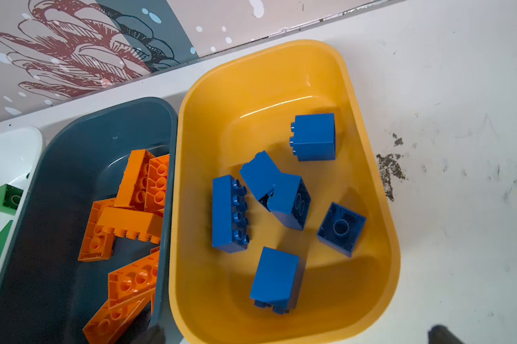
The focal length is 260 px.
In standard image pixel coordinates, would the check x(the orange brick at pixel (95, 249)) < x(the blue brick at pixel (276, 285)) pass?
Answer:
yes
From which side should air be blown at the orange brick at pixel (95, 249) to move it toward the photo's middle, left or right?
Answer:
left
After a pan to centre the blue lego at pixel (339, 233) that stops halfway, on which side of centre does the blue lego at pixel (339, 233) remain, left or right?
Answer:
right
If the robot was trying to centre the blue lego at pixel (339, 233), did its aim overshoot to the right?
Answer:
no
